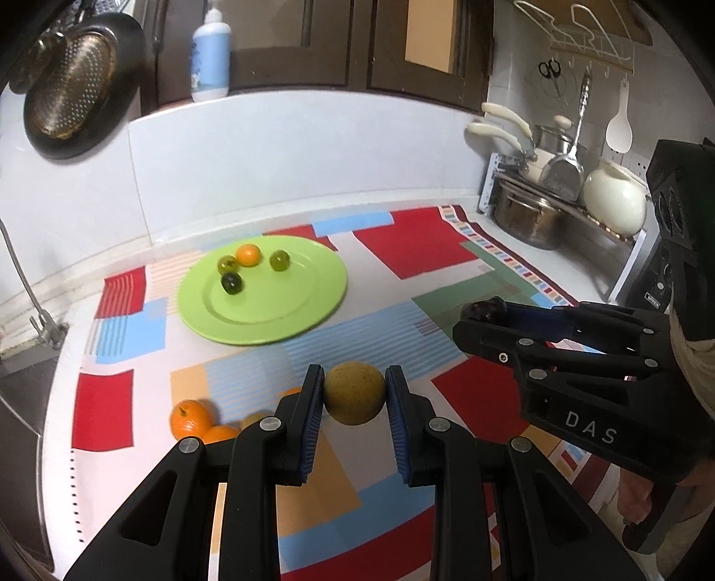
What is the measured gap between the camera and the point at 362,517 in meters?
0.153

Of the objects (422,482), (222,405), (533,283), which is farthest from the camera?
(533,283)

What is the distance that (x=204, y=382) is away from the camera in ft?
0.753

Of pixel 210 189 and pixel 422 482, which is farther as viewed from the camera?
pixel 210 189

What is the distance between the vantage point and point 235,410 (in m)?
0.212

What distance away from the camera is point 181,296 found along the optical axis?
0.959 feet

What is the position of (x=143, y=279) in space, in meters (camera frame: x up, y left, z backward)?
(0.036, 0.325, -0.330)

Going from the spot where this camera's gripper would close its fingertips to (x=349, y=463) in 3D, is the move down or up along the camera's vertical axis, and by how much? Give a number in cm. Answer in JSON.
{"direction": "down", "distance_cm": 8.9}

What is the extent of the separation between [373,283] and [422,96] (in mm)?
444

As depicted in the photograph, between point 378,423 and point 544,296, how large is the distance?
1.148 ft

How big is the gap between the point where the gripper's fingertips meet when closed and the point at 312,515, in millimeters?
123

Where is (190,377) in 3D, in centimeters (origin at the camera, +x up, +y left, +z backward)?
(-7.4, 16.3, -23.2)

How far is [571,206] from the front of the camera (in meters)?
0.411

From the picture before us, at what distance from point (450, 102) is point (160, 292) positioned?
0.696m

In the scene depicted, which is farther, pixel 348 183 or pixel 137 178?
pixel 348 183

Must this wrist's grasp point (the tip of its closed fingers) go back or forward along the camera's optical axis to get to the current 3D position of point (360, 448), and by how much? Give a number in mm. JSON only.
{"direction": "forward", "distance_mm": 67}

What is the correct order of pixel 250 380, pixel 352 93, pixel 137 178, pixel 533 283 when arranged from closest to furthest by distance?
pixel 250 380
pixel 137 178
pixel 352 93
pixel 533 283

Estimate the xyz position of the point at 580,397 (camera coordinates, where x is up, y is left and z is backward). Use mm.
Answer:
(-29, -71, -60)

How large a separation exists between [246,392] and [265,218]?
0.955 ft

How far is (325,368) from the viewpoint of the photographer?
0.839ft

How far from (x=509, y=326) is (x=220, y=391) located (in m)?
0.241

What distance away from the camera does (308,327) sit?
27.3 centimetres

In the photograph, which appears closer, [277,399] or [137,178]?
[277,399]

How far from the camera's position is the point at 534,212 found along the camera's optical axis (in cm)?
46.9

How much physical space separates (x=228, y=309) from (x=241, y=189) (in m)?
0.202

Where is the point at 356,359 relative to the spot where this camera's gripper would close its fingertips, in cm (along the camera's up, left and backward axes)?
(-2.0, -0.3, -13.7)

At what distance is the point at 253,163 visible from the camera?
36.0cm
